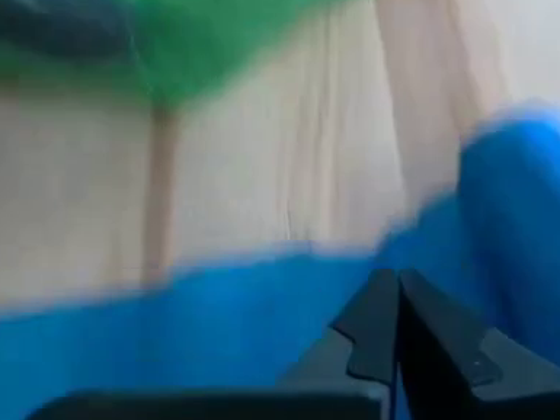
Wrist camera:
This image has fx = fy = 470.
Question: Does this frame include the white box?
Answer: no

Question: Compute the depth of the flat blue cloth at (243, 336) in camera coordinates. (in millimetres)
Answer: 142 mm

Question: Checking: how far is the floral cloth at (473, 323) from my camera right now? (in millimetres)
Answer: This image doesn't seem to have a floral cloth in it.

